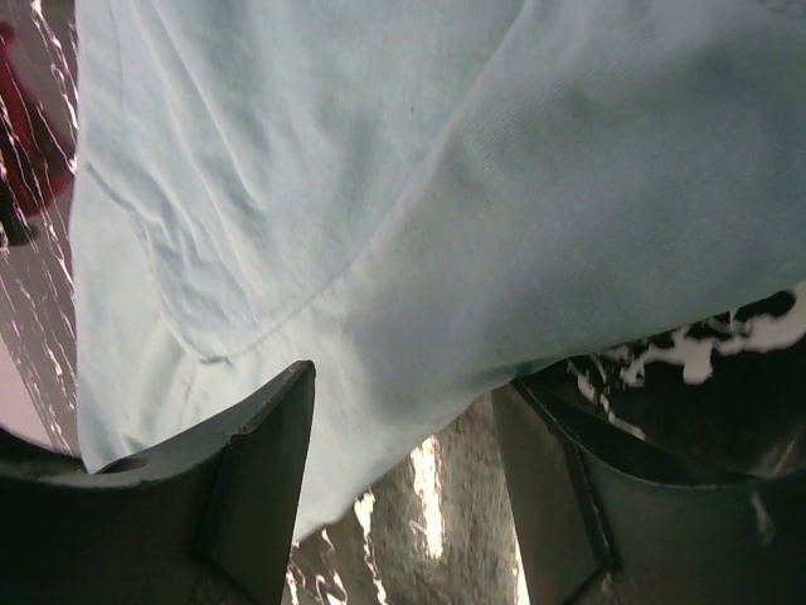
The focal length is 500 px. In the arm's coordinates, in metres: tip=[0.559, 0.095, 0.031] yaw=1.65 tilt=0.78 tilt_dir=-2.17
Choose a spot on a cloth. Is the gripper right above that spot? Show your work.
Cloth: at (430, 198)
Spot straight below the gripper: (410, 366)
Error right in the image ≈ 0.003 m
Error up in the image ≈ 0.051 m
Image right, in the arm's axes = (cos(yaw), sin(yaw)) = (cos(1.65), sin(1.65)) = (-0.079, 0.997)
Image up, in the arm's axes = (-sin(yaw), cos(yaw)) = (-0.997, -0.079)
Move = error right · image right + error up · image up = 0.003 · (-0.079, 0.997) + 0.051 · (-0.997, -0.079) = (-0.051, -0.001) m
New position = tip + move = (0.559, 0.095) + (-0.051, -0.001) = (0.508, 0.094) m
Distance to move = √((-0.051)² + (-0.001)²) = 0.051 m
Lined up (within 0.02 m)? 0.051 ≥ 0.02, so no
